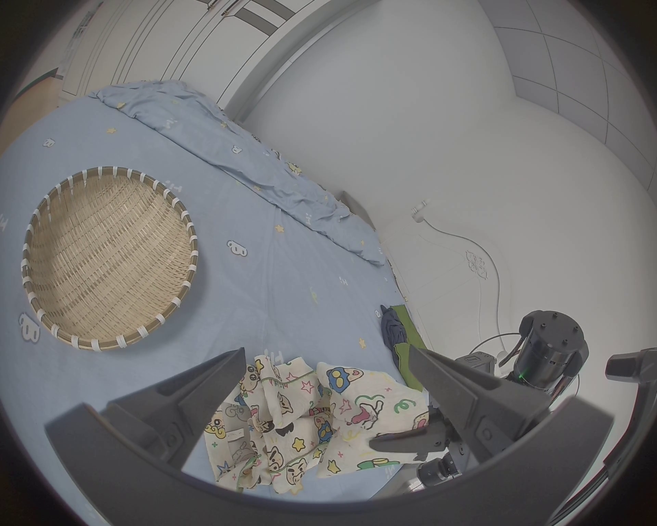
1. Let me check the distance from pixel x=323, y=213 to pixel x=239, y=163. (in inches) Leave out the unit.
16.0
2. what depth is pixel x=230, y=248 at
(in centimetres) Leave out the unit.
36.9
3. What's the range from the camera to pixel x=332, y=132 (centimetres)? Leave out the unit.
131.1
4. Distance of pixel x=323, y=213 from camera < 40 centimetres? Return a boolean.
False
